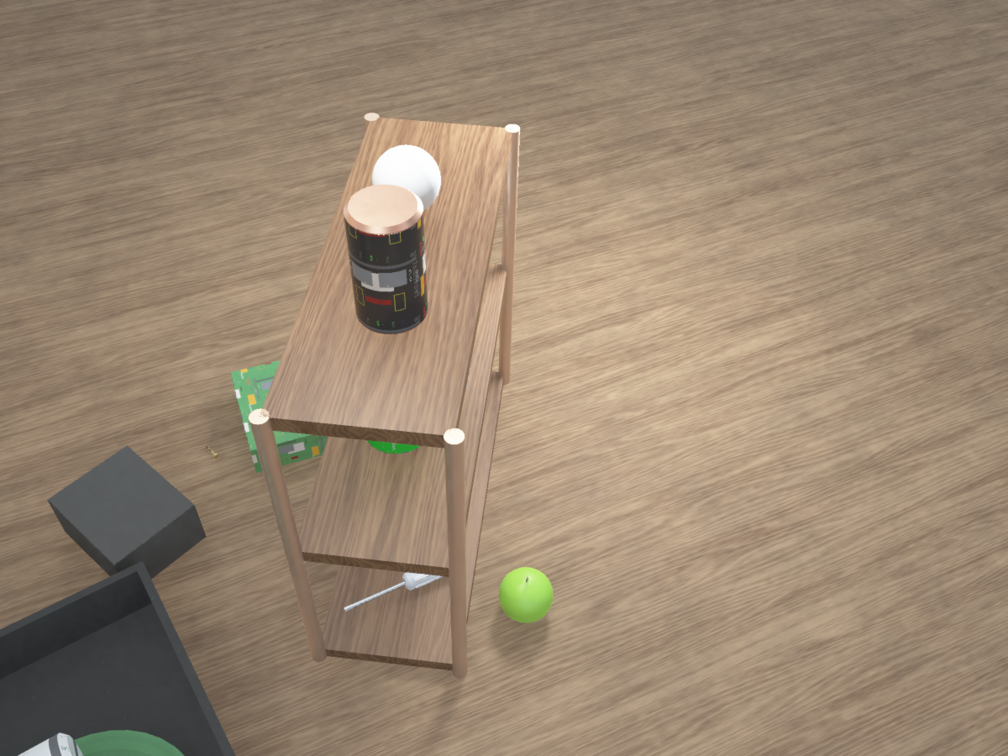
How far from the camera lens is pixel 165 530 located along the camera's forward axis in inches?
44.98

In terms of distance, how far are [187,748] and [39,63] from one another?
1.549 metres

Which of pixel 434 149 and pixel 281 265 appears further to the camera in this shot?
pixel 281 265

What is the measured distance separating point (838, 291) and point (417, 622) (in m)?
0.888

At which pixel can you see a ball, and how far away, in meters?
[409,172], 0.930 meters

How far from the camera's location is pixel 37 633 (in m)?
1.063

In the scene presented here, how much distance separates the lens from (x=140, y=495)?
1168 millimetres

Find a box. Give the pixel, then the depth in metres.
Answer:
[128,515], 1.147 metres

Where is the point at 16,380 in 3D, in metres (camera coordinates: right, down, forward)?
(-0.705, 0.004, 1.384)

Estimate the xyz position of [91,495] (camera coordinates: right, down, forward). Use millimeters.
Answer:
(-503, 143, 1166)

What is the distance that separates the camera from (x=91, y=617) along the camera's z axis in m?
1.097

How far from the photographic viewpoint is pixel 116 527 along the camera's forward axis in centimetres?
113.6

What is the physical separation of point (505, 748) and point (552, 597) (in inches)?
6.92

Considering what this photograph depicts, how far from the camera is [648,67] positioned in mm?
2027

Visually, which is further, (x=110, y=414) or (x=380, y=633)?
(x=110, y=414)

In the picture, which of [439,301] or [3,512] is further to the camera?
[3,512]

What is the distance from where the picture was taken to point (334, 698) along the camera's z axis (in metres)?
1.072

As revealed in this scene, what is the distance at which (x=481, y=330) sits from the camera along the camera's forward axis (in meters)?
1.161

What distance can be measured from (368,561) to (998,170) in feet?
4.856
